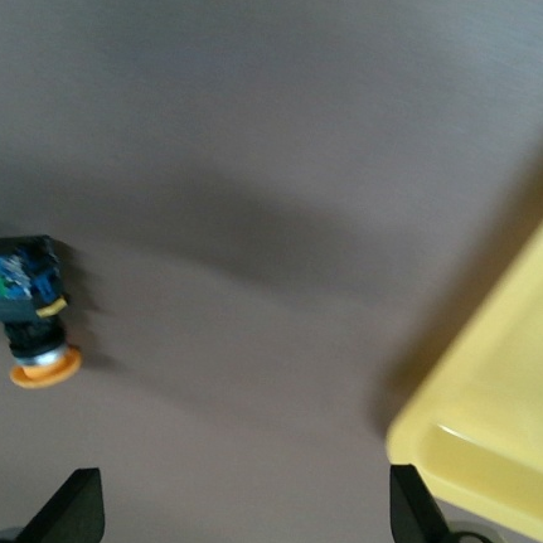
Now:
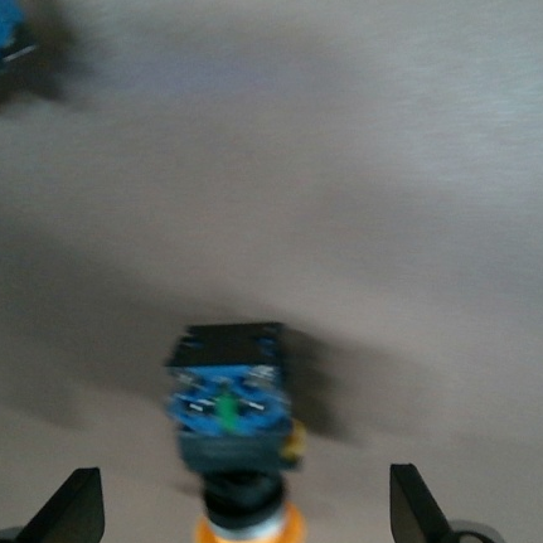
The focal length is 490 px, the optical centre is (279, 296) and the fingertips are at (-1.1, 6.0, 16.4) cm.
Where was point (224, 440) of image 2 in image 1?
[1, 302]
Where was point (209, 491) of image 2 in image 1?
[9, 336]
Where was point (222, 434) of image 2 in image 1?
out of view
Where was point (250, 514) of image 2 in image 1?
[33, 348]
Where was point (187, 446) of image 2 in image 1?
out of view
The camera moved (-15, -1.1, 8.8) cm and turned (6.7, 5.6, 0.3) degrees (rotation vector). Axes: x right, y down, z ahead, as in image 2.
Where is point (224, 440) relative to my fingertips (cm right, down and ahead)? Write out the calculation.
Same point in image 1: (1, 302)
Lens distortion: small
With the camera's turn undone = (1, 302) rotated by (-6.7, -5.6, -0.3) degrees = (-69, 364)
Parallax in x = -69 - 224 = -293 px
Pixels from centre = -69 - 279 = -348 px
Depth = (focal length × move right - pixels from centre × move ahead) / parallax = (490 × (-15) - (-348) × 8.8) / (-293) = (-7350 - (-3062.4)) / (-293) = -4287.6 / (-293) = 14.6 cm
Right of the camera = (x - centre x) × depth / focal length = (224 - 279) × 14.6 / 490 = -1.6 cm
Down from the camera = (y - centre y) × depth / focal length = (440 - 296) × 14.6 / 490 = 4.3 cm
From the fingertips = (right, down, depth) - fingertips = (-1.6, 4.3, 14.6) - (-1.1, 6.0, 16.4) = (-0.5, -1.7, -1.8) cm
Between the fingers? no
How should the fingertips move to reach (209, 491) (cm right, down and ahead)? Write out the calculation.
Same point in image 1: (9, 336)
Lens distortion: small
With the camera's turn undone = (9, 336) rotated by (-6.7, -5.6, -0.3) degrees = (-62, 401)
Parallax in x = -62 - 209 = -271 px
Pixels from centre = -62 - 279 = -341 px
Depth = (focal length × move right - pixels from centre × move ahead) / parallax = (490 × (-15) - (-341) × 8.8) / (-271) = (-7350 - (-3000.8)) / (-271) = -4349.2 / (-271) = 16.0 cm
Right of the camera = (x - centre x) × depth / focal length = (209 - 279) × 16.0 / 490 = -2.3 cm
Down from the camera = (y - centre y) × depth / focal length = (491 - 296) × 16.0 / 490 = 6.4 cm
From the fingertips = (right, down, depth) - fingertips = (-2.3, 6.4, 16.0) - (-1.1, 6.0, 16.4) = (-1.2, 0.4, -0.4) cm
Between the fingers? yes
